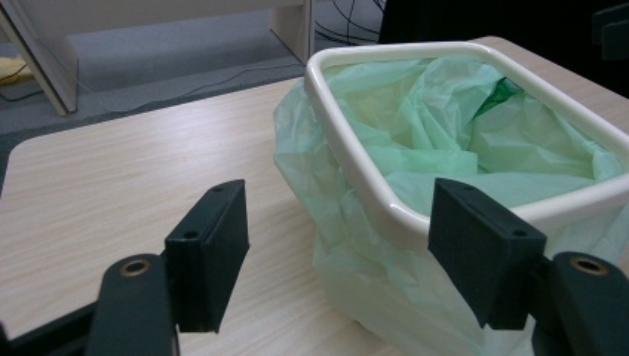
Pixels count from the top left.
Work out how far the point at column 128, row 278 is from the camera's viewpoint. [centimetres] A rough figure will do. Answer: 6 centimetres
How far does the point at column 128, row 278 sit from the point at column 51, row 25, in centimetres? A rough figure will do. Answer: 160 centimetres
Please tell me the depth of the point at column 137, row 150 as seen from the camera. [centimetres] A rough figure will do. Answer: 37 centimetres
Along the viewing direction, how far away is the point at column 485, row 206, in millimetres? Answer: 81 millimetres
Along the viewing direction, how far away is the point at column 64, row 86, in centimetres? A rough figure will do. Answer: 138 centimetres
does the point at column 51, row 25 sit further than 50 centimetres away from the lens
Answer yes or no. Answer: yes
